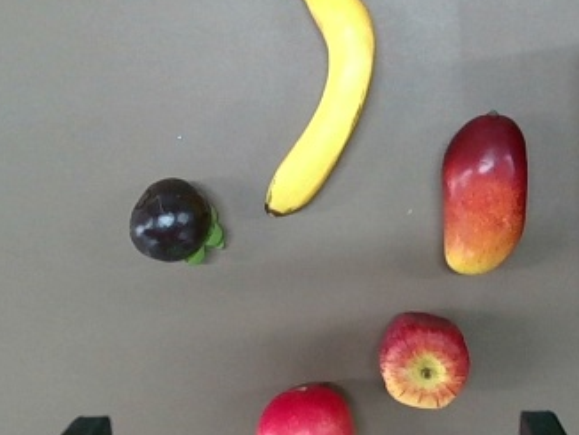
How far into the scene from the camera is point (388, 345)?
0.514 metres

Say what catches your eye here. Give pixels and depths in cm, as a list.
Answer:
- banana (329, 93): 50.2 cm
- apple (425, 359): 50.0 cm

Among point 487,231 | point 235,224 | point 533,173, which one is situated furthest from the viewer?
point 235,224

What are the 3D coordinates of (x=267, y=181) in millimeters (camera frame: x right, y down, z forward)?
(-16, -29, 553)

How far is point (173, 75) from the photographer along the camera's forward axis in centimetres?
54.8

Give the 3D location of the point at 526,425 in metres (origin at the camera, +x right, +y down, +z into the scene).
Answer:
(0.049, 0.043, 0.140)

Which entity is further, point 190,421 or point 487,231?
point 190,421

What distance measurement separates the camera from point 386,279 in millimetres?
554

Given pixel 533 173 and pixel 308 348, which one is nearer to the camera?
pixel 533 173

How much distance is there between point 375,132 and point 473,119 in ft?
0.257

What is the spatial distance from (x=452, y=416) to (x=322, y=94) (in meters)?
0.283

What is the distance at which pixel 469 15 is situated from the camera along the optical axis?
0.513 meters

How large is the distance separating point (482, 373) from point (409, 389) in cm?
8.9

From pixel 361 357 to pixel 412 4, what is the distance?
286mm

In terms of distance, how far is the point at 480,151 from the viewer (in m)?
0.481

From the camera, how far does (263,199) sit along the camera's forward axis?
0.555 meters

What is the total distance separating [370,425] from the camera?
1.887 feet

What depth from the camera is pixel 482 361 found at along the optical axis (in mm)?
556
